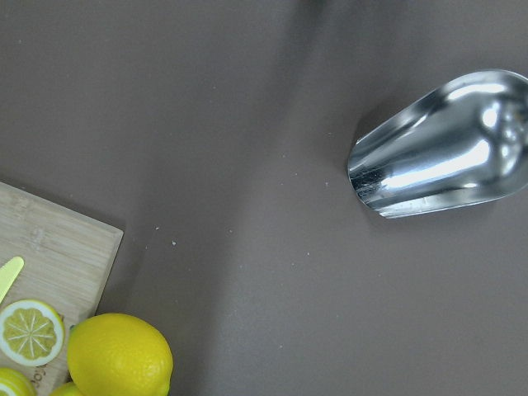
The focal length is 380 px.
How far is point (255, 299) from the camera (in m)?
0.338
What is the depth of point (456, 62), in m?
0.319
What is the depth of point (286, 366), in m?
0.341
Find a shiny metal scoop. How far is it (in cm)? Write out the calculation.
Position in the image: (450, 152)
Edges: (431, 91), (452, 207)
Apparent size = √((452 - 431)² + (207 - 91)²) = 118 px
Actual size ≈ 9.2 cm
Depth = focal length × actual size / apparent size = 380 × 9.2 / 118 = 29.6 cm
